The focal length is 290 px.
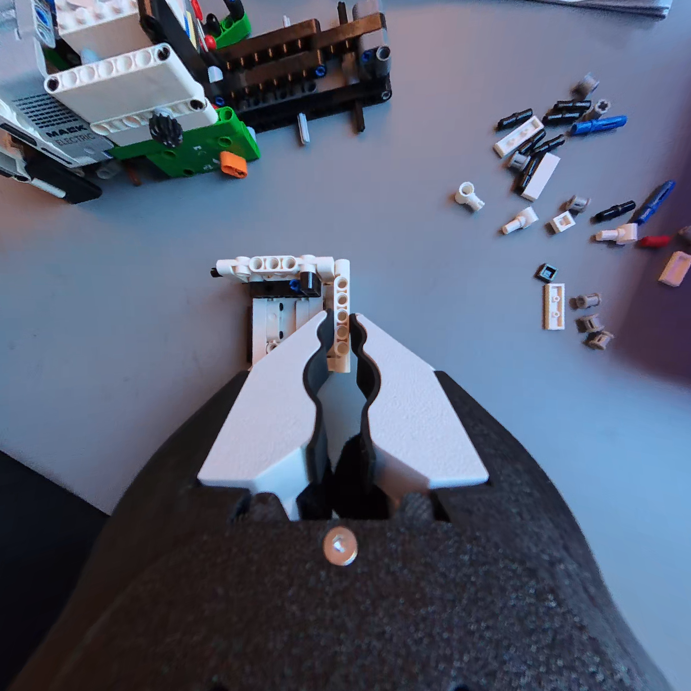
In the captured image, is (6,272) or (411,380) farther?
(6,272)

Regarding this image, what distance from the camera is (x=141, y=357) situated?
0.587 ft

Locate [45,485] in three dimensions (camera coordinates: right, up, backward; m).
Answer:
(-0.191, -0.089, -0.185)

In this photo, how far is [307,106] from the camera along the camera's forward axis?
0.530ft

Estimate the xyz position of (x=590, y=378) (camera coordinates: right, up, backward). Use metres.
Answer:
(0.128, -0.017, -0.151)

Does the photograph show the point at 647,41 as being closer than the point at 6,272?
Yes

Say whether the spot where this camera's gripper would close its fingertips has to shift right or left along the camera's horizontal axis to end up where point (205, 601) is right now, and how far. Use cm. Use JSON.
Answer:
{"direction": "left", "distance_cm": 2.0}

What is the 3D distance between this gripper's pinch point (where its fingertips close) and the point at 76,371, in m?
0.17

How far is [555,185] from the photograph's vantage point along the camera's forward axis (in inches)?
6.08

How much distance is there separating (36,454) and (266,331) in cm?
17.4

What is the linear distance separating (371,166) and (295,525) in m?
0.18

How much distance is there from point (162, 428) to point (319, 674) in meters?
0.18

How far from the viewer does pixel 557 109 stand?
0.15 m

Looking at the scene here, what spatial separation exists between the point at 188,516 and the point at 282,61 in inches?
7.96

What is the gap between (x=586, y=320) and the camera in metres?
0.15

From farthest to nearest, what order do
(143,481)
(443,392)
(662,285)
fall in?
1. (662,285)
2. (443,392)
3. (143,481)

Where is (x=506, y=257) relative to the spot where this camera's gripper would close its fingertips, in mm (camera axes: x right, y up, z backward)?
(88, 33, -5)

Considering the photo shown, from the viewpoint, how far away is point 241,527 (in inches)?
2.05

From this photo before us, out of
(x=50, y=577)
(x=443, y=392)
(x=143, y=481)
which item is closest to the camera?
(x=143, y=481)

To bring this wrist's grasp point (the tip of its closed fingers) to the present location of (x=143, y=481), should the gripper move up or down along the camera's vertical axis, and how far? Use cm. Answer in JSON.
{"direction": "down", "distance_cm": 4.5}

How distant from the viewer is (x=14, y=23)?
0.12 metres

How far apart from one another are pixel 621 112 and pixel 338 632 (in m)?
0.24

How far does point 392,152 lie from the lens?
6.46 inches

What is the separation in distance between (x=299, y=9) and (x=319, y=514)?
29.4 cm

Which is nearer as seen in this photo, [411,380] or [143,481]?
[143,481]

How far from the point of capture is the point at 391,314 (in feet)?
0.54

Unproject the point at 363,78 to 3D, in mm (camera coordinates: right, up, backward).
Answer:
(10, 145, -158)
